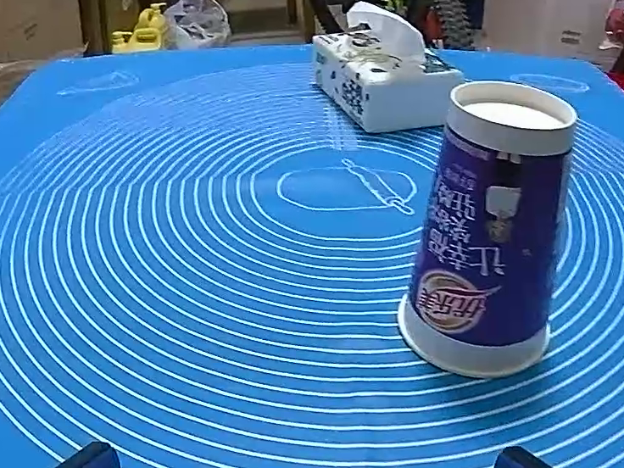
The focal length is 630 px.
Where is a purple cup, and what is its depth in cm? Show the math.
Location: (493, 239)
Endpoints: (424, 221), (558, 239)
Span in the image = √((558 - 424)² + (239 - 221)²) = 135 px
Physical span ≈ 6.1 cm
Depth = focal length · physical span / span in the image = 630 · 6.1 / 135 = 28.5 cm
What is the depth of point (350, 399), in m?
0.289
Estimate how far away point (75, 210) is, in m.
0.418
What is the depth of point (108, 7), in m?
1.550
